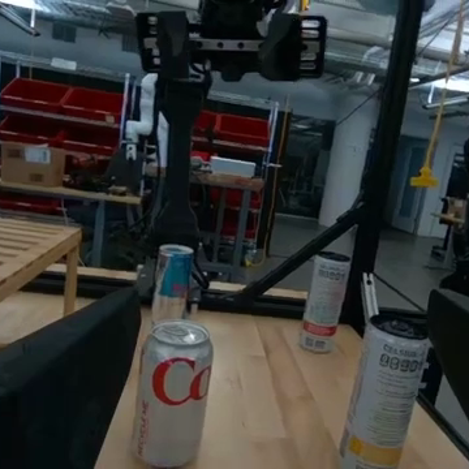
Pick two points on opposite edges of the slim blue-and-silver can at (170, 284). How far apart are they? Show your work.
Actual span ≈ 5.1 cm
Edge pixels: (155, 283), (189, 287)
Apparent span = √((189 − 155)² + (287 − 283)²) = 34 px
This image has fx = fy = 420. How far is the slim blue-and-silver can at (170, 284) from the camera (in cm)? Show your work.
Depth = focal length × actual span / apparent span = 420 × 5.1 / 34 = 63.0 cm
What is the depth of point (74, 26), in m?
4.74
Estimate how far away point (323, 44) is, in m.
0.40
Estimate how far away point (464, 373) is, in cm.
9.2
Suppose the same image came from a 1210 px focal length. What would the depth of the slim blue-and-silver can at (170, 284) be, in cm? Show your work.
Depth = focal length × actual span / apparent span = 1210 × 5.1 / 34 = 181.5 cm
